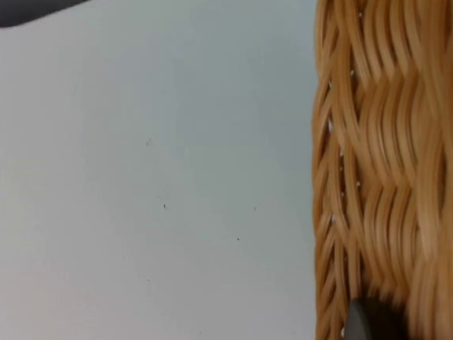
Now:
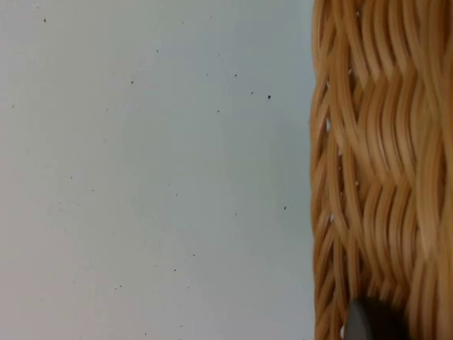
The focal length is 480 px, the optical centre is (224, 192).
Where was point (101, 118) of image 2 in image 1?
[217, 271]
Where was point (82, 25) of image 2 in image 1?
[192, 198]
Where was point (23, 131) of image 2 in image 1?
[156, 295]
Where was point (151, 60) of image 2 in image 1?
[251, 213]
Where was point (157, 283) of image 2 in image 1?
out of view
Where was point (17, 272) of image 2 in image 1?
out of view
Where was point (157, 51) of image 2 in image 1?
[255, 205]
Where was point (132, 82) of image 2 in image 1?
[238, 236]
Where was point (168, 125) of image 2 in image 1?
[274, 267]
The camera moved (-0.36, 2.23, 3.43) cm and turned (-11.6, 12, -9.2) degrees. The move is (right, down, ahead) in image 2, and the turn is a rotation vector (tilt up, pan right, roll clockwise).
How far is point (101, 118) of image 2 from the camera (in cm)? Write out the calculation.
Same point in image 1: (217, 271)
Lens distortion: small
Corrected for the turn = (217, 271) rotated by (11.6, -12, 9.2) degrees = (110, 164)
Shift in y = 164 - 118 = 46 px
Pixels from centre = 164 - 192 = -28 px
Depth = (focal length * move down - pixels from centre * move ahead) / shift = (480 * 2.23 - (-28) * 3.43) / 46 = (1070.4 - (-96.04)) / 46 = 1166.44 / 46 = 25.4 cm
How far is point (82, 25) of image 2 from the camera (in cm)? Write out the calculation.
Same point in image 1: (192, 198)
Lens distortion: small
Corrected for the turn = (192, 198) rotated by (11.6, -12, 9.2) degrees = (94, 84)
Shift in y = 84 - 25 = 59 px
Pixels from centre = 84 - 192 = -108 px
Depth = (focal length * move down - pixels from centre * move ahead) / shift = (480 * 2.23 - (-108) * 3.43) / 59 = (1070.4 - (-370.44)) / 59 = 1440.84 / 59 = 24.4 cm
